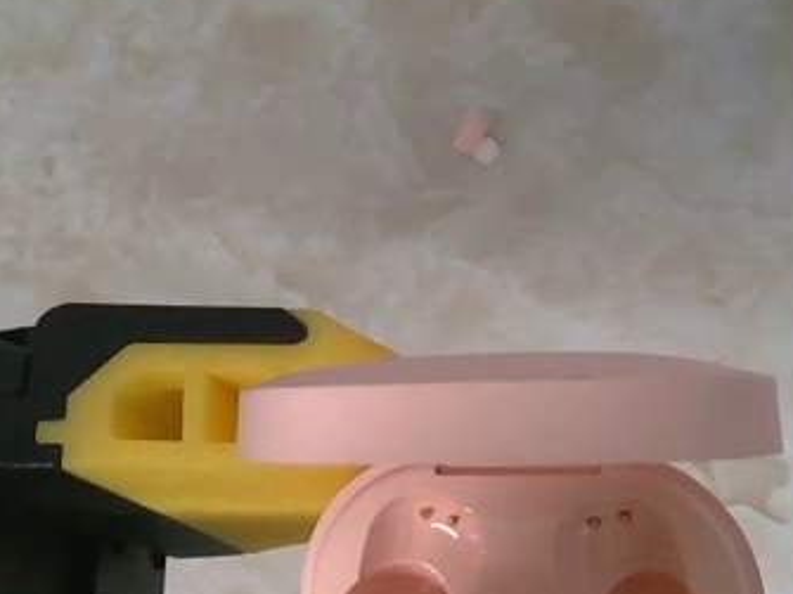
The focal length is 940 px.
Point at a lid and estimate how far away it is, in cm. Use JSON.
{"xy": [545, 408], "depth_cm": 9.1}
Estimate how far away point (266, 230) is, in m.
0.481
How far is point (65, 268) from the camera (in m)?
0.519
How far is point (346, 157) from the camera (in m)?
0.475
